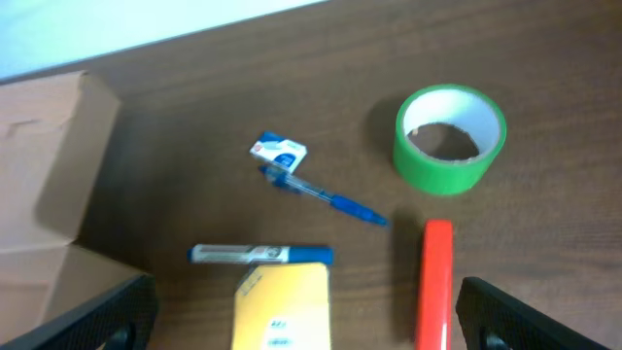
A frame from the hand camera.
Input: If arms enter from the left and right edges of the photo and the nearer arm always does the grasp, should the left arm take the box at x=59, y=108?
Output: yes
Input: In the camera view, is neither 'the gripper is right of the green tape roll at x=450, y=103' nor 'the green tape roll at x=450, y=103 is left of the gripper' false?
Output: no
Input: Would nudging the green tape roll at x=450, y=103 a little to the left in the camera's view make the gap between the green tape roll at x=450, y=103 and the gripper larger or smaller?
Output: smaller
